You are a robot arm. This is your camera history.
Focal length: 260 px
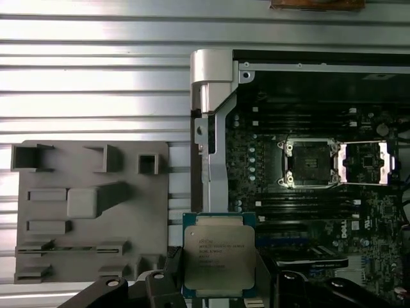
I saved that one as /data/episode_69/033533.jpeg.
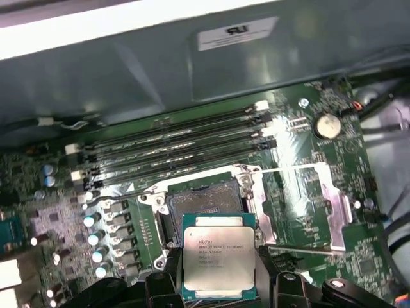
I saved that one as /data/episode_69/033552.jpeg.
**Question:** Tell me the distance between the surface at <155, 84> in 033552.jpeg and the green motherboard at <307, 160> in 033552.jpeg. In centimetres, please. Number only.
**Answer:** 14.1

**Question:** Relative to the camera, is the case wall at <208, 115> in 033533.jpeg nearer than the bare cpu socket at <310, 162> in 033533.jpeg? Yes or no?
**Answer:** yes

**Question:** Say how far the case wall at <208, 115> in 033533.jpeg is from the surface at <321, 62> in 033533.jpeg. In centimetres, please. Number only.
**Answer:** 11.6

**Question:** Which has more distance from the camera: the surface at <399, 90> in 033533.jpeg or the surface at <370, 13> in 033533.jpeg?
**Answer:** surface at <370, 13> in 033533.jpeg

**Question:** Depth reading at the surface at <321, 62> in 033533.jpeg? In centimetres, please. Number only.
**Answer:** 23.4

